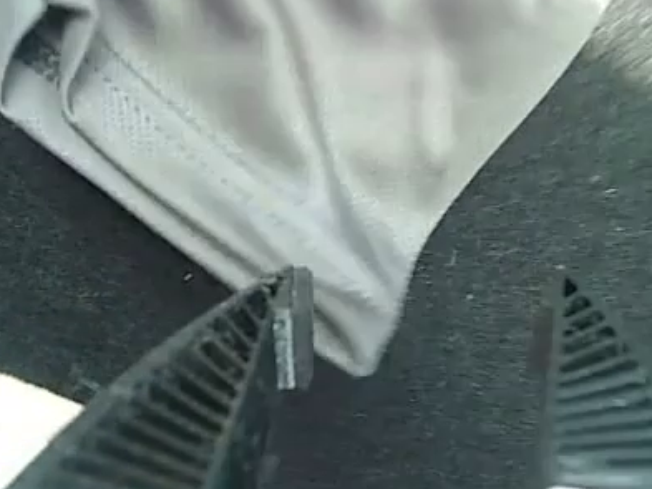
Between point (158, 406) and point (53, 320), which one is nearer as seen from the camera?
point (158, 406)

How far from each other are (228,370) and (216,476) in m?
0.02

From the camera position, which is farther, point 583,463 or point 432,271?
point 432,271

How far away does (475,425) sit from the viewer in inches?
8.67

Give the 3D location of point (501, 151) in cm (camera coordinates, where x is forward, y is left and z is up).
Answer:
(18.7, -4.4, 2.3)

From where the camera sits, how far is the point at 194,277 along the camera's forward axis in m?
0.20

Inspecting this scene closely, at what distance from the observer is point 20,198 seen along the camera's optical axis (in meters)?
0.18

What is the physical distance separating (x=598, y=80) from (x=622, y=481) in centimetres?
12.1

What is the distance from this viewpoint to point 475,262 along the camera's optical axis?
7.85 inches

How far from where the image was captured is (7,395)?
0.20 metres

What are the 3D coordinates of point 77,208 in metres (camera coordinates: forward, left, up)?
(0.186, 0.061, 0.009)

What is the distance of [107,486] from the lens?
0.289ft

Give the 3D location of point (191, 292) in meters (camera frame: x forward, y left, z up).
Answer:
(0.197, 0.035, -0.012)

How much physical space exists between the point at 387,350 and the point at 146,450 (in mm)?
122

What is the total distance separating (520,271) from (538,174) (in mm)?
27

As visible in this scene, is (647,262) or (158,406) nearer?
(158,406)

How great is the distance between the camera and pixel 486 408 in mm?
218

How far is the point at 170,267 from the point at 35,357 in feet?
0.14

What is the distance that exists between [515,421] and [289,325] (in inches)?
4.66

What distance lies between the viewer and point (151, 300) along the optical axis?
0.20 metres

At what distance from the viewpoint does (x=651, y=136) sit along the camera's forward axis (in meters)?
0.19
